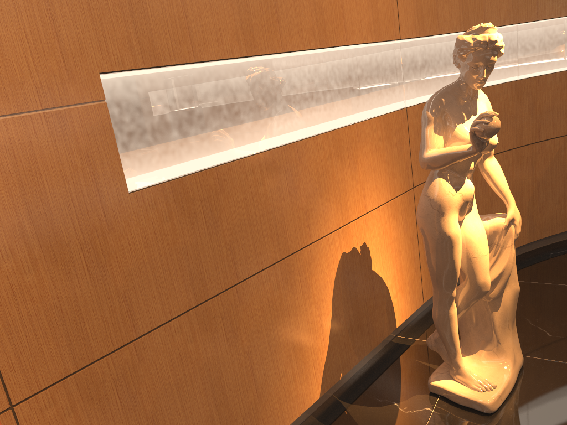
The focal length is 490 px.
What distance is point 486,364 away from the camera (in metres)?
2.65

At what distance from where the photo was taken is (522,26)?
3650 millimetres

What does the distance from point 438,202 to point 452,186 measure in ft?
0.31

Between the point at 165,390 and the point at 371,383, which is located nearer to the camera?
the point at 165,390

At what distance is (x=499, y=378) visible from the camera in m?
2.54

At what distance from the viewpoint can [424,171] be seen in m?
3.26

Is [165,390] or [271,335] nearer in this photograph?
[165,390]

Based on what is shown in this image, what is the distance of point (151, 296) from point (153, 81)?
78 centimetres

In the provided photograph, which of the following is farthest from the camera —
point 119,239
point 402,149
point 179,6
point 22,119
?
point 402,149

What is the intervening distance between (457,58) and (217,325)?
5.13ft

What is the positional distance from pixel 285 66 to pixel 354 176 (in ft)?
2.45

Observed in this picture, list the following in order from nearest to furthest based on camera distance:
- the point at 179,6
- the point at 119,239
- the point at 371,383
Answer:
the point at 119,239, the point at 179,6, the point at 371,383

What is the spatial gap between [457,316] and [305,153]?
1.14 metres

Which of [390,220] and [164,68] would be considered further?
[390,220]

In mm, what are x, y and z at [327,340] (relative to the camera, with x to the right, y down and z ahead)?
(234, 680, 2606)

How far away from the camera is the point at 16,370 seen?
1.47 metres

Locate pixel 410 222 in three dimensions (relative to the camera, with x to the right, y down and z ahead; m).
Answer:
(0.82, 0.07, 3.17)

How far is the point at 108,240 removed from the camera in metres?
1.66

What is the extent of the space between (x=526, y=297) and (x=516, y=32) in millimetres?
1943

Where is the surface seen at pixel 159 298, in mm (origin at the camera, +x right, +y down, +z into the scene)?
(-459, 320, 1823)

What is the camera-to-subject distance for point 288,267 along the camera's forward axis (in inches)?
91.9

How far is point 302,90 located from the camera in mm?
2328

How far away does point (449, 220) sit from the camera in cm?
226
